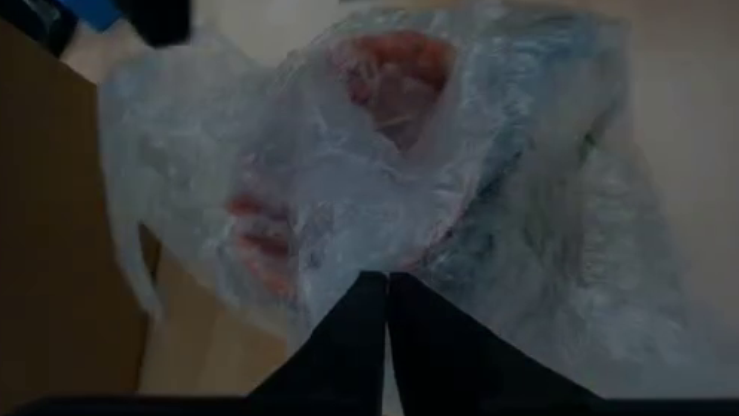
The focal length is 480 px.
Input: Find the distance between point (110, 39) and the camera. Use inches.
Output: 19.0 in
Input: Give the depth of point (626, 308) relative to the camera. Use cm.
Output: 18.7 cm
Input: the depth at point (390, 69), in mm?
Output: 139 mm
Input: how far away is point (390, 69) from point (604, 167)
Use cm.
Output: 12.2 cm
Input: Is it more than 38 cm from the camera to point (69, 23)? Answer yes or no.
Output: Yes
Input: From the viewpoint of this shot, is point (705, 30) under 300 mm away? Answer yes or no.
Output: Yes
